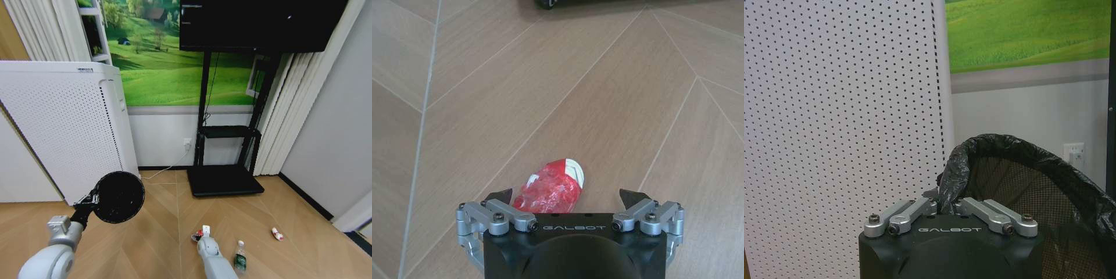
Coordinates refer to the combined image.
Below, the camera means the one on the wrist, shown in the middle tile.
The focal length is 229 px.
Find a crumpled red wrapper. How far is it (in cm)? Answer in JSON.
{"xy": [547, 188], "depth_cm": 21.2}
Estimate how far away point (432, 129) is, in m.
0.29
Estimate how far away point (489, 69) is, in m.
0.34
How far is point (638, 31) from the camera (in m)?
0.39
